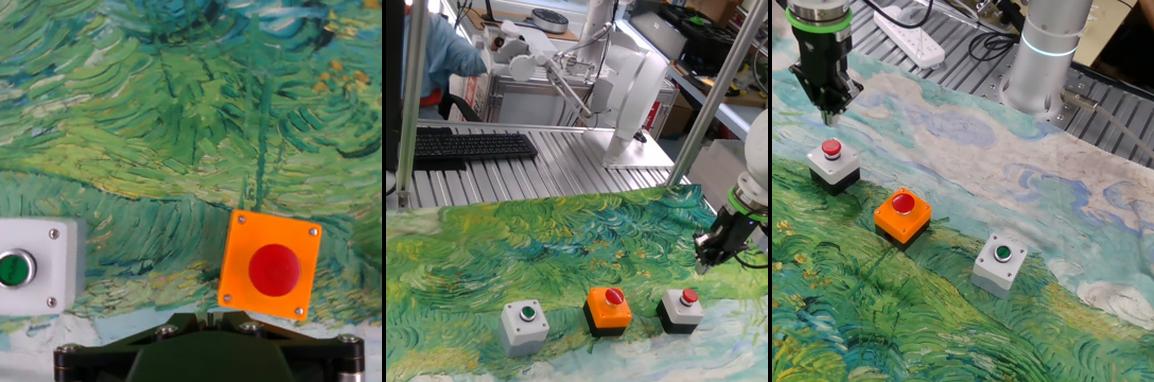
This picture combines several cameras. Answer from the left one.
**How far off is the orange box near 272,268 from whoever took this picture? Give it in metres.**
I'd say 0.362 metres.

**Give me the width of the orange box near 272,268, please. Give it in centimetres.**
I'd put it at 7.3 centimetres.

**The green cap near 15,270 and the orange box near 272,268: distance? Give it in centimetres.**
I get 19.3 centimetres.

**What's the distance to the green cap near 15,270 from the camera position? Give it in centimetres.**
Approximately 36.0 centimetres.

